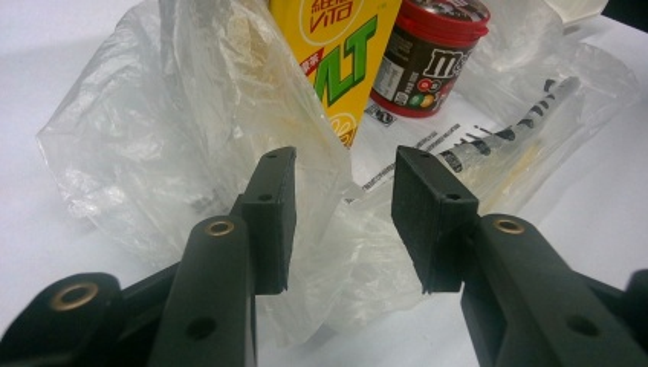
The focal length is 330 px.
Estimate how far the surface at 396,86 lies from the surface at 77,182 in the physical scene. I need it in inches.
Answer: 7.7 inches
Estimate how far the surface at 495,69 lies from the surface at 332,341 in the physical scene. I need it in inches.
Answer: 9.2 inches
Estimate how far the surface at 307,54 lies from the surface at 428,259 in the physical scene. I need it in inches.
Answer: 3.8 inches
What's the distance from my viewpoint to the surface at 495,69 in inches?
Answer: 10.1 inches
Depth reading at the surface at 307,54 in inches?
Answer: 5.5 inches
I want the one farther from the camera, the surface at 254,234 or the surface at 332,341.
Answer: The surface at 332,341
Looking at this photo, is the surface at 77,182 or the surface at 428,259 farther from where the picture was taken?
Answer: The surface at 77,182
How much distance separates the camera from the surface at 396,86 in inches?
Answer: 9.2 inches
